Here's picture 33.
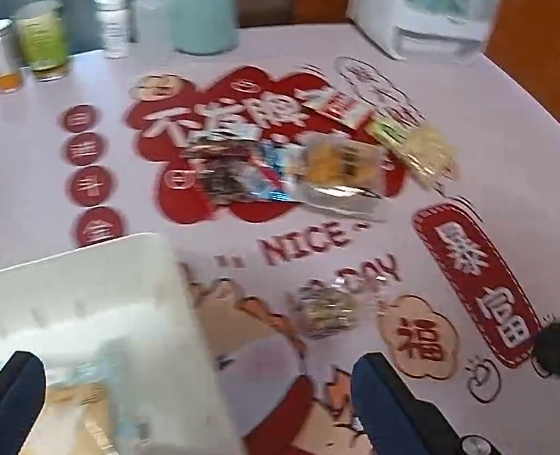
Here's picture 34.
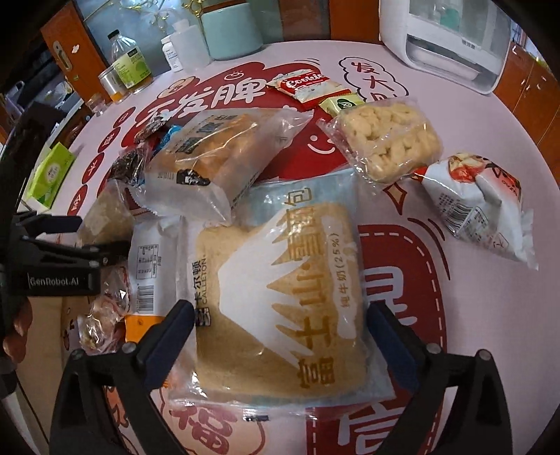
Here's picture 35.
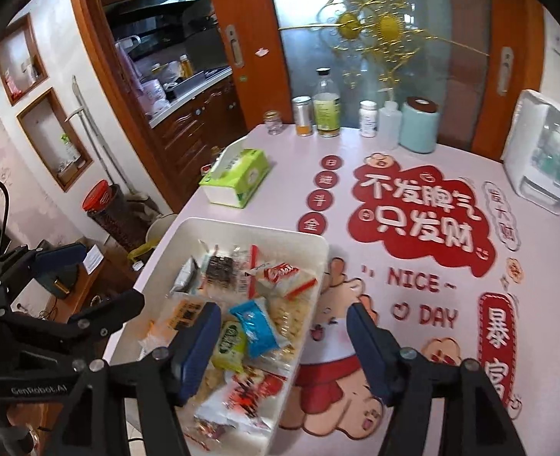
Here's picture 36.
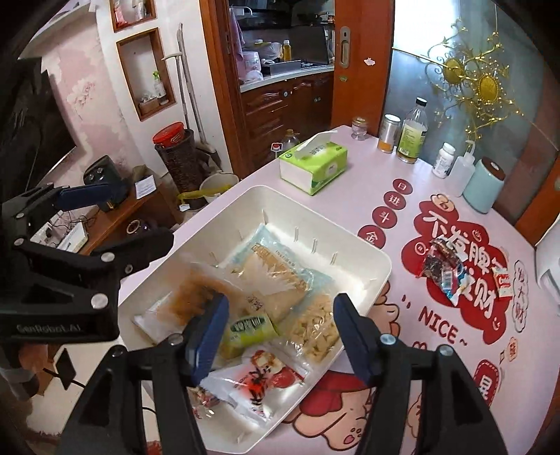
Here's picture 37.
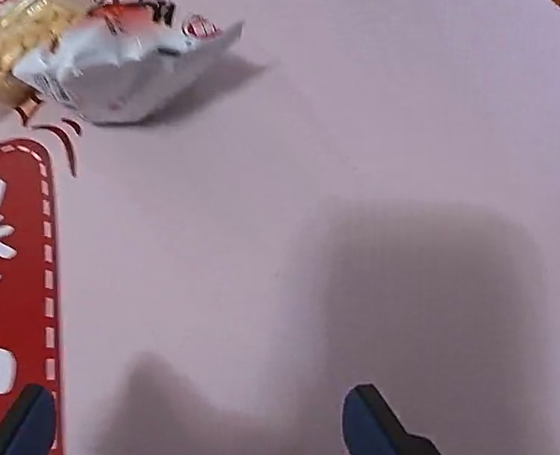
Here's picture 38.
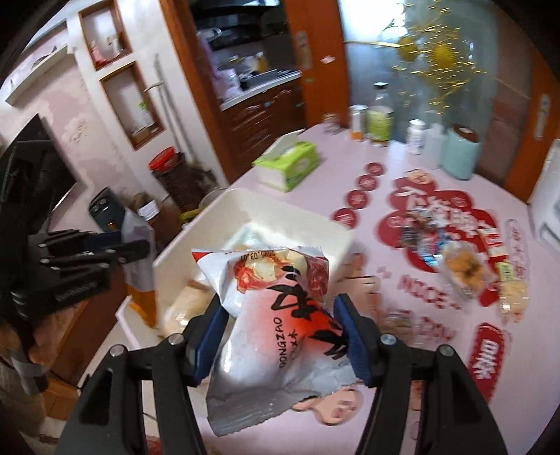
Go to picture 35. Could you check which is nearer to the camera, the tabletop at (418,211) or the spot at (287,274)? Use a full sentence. Of the tabletop at (418,211) and the spot at (287,274), the camera is closer to the spot at (287,274).
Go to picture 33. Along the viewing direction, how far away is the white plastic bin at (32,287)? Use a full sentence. The white plastic bin at (32,287) lies at roughly 27.6 centimeters from the camera.
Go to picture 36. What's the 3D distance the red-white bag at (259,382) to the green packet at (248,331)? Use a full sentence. The red-white bag at (259,382) and the green packet at (248,331) are 6.3 centimeters apart.
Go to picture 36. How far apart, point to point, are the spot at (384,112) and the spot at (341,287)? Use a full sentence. The spot at (341,287) lies at a distance from the spot at (384,112) of about 57.9 centimeters.
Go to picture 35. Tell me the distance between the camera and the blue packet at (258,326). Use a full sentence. The blue packet at (258,326) has a depth from the camera of 26.3 centimeters.
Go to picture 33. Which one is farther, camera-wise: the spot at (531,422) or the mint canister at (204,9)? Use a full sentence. Comparing the spot at (531,422) with the mint canister at (204,9), the object at greater depth is the mint canister at (204,9).
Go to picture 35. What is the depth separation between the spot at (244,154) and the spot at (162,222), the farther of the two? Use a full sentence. From the viewpoint, the spot at (162,222) is farther than the spot at (244,154) by approximately 89.3 centimeters.
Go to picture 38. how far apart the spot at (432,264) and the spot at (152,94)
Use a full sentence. Measured point to point, the spot at (432,264) and the spot at (152,94) are 165.3 centimeters apart.
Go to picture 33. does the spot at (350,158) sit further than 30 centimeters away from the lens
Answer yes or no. Yes
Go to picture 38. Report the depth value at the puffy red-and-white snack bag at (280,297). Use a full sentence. The distance from the camera to the puffy red-and-white snack bag at (280,297) comes out to 9.2 centimeters.
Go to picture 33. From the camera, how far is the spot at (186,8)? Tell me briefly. The spot at (186,8) is at a depth of 56.4 centimeters.
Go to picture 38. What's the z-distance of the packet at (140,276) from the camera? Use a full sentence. The distance from the camera to the packet at (140,276) is 18.7 centimeters.
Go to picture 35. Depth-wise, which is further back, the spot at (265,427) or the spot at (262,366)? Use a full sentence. Of the spot at (265,427) and the spot at (262,366), the camera is farther from the spot at (262,366).
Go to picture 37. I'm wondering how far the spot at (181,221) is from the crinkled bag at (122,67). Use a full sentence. The crinkled bag at (122,67) and the spot at (181,221) are 6.9 centimeters apart.
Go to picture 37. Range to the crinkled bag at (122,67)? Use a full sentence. The crinkled bag at (122,67) appears at a camera distance of 17.0 centimeters.
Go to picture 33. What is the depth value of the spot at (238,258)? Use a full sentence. In camera coordinates, the spot at (238,258) has a depth of 39.6 centimeters.
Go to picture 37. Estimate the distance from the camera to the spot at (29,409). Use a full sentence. Looking through the camera, the spot at (29,409) is about 8.8 centimeters away.
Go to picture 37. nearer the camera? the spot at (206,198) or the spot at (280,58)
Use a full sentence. Comparing the spot at (206,198) with the spot at (280,58), the nearer to the camera is the spot at (206,198).
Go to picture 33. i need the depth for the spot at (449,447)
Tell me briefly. The depth at the spot at (449,447) is 7.5 centimeters.
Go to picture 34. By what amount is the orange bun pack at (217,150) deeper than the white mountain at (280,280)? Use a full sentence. Compared with the white mountain at (280,280), the orange bun pack at (217,150) is farther from the lens by 2.4 centimeters.
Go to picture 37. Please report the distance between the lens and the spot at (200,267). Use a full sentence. In camera coordinates, the spot at (200,267) has a depth of 17.4 centimeters.
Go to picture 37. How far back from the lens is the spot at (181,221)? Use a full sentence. The distance from the camera to the spot at (181,221) comes out to 18.6 centimeters.
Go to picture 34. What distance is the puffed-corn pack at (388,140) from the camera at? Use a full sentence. Along the camera's viewing axis, the puffed-corn pack at (388,140) is 12.3 centimeters out.
